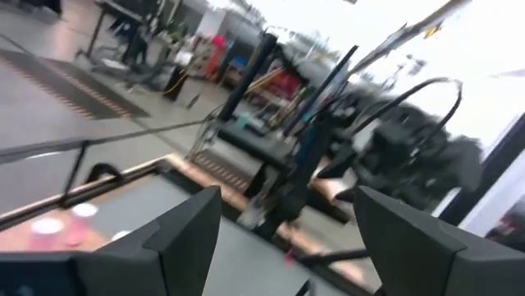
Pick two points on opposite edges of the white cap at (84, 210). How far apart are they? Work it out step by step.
Actual span: about 3.4 cm
Edge pixels: (72, 210), (97, 210)
Apparent span = 97 - 72 = 25 px
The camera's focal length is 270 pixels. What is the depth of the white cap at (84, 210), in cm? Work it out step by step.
Distance = focal length * actual span / apparent span = 270 * 3.4 / 25 = 36.7 cm
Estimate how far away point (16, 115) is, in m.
2.071
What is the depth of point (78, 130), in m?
2.325
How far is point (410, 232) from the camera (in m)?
0.071
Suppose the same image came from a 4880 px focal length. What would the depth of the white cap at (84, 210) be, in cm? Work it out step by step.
Distance = focal length * actual span / apparent span = 4880 * 3.4 / 25 = 663.7 cm
